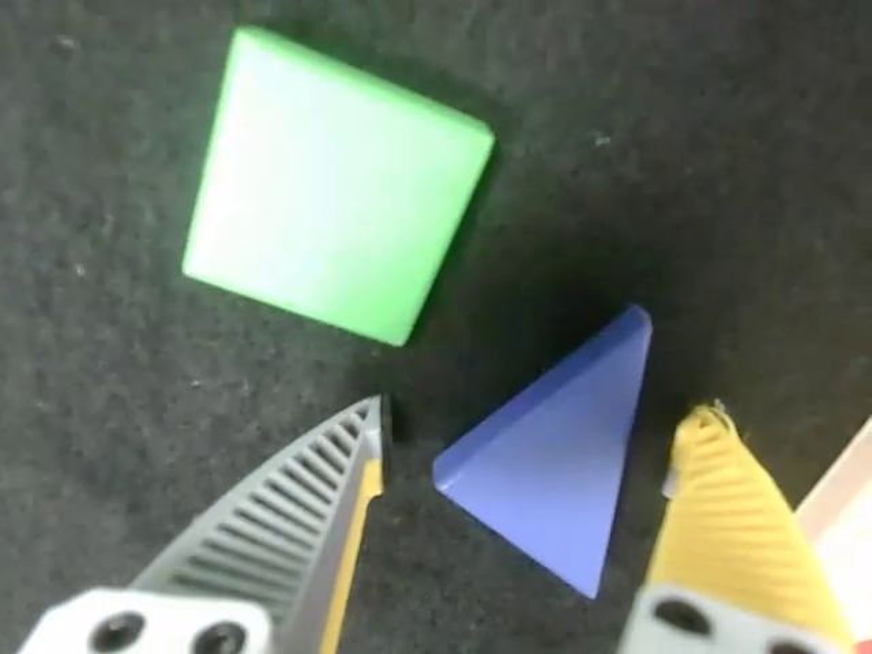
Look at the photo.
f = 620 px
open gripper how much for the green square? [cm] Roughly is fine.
3
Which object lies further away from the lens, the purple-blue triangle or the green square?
purple-blue triangle
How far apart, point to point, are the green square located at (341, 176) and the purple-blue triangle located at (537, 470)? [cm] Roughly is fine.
6
